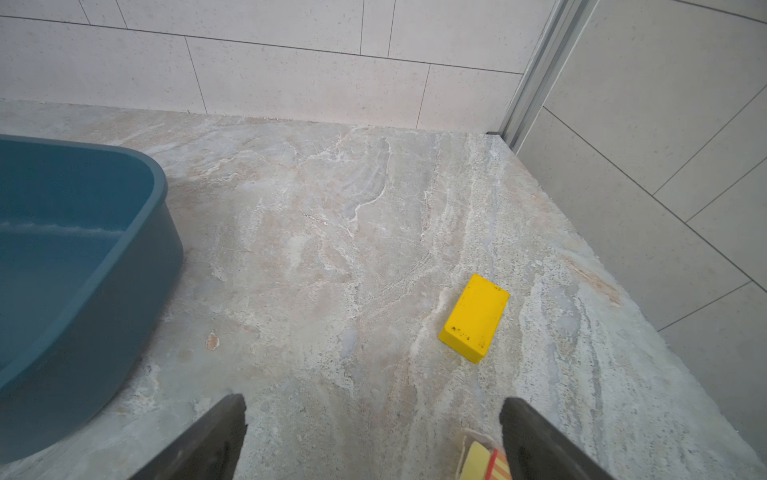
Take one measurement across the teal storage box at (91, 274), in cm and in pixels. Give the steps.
Physical size ≈ 15.9 cm
Edges: (91, 145), (91, 418)
Size in the image = 418 - 145 = 273 px
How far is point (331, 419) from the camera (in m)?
0.155
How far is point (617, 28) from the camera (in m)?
0.291
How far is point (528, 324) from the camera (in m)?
0.212
